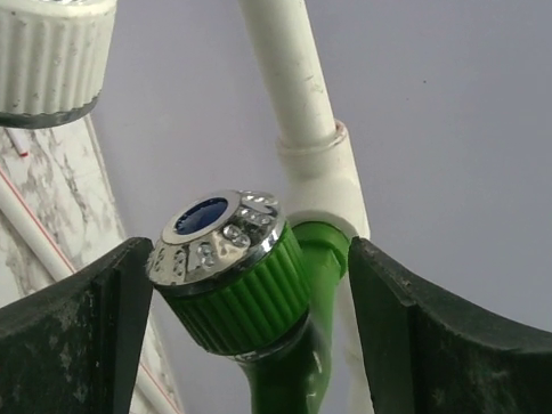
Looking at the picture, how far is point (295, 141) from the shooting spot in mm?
191

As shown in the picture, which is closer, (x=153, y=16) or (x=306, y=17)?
(x=306, y=17)

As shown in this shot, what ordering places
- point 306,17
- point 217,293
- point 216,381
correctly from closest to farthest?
point 217,293, point 306,17, point 216,381

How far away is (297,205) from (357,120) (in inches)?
17.93

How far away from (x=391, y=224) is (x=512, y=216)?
15.8 centimetres

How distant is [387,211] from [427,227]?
0.194 ft

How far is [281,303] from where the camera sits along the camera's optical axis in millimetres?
108

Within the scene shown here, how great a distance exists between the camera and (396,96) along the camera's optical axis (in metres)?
0.59

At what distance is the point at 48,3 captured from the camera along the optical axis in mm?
73

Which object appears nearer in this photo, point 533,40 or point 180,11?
point 533,40

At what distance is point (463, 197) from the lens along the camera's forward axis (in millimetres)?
609

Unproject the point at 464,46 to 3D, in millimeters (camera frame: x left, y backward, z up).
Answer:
(-237, -554, 202)

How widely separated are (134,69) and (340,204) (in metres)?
0.57

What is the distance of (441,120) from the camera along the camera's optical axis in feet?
1.93

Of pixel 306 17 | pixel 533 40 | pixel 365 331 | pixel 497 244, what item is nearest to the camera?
pixel 365 331

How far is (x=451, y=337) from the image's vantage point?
70 millimetres

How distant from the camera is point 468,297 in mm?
648

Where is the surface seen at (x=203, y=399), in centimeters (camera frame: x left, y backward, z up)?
(12.8, -80.0, -34.1)

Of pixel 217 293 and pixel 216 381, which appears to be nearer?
pixel 217 293

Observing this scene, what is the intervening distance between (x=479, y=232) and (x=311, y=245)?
51.8 centimetres

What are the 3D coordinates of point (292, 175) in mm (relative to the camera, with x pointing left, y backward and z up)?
(-7, -198, 14)

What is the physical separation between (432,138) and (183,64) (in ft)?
1.20

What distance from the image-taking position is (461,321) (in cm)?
7.9
